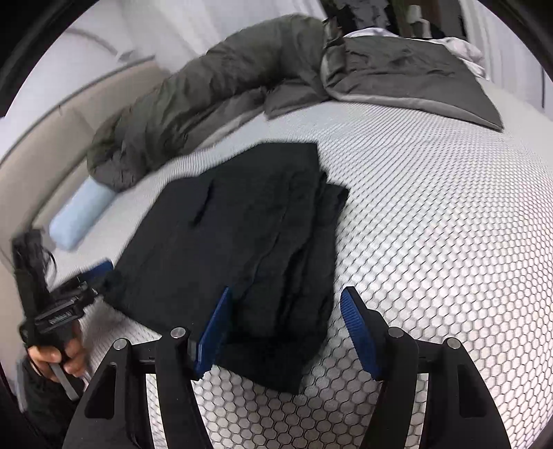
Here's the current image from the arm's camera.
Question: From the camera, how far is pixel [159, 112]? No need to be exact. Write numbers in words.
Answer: fifty-five centimetres

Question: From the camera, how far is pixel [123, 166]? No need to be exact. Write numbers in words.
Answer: sixty-seven centimetres

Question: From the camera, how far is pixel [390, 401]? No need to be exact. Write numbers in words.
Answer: four centimetres

